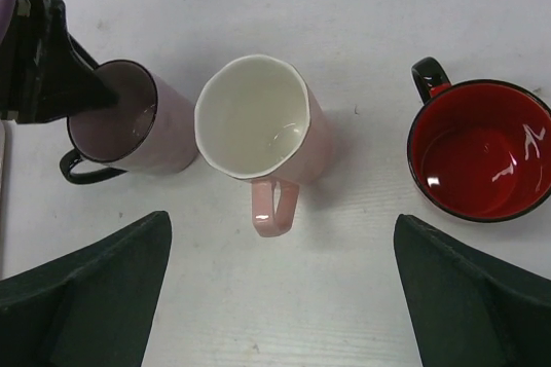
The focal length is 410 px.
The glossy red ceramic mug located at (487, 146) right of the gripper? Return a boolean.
True

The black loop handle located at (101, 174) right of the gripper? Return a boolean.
False

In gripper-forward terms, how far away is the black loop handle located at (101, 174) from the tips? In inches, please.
6.9 inches.

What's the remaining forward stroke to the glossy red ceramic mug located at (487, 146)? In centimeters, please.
It's 13.6 centimeters.

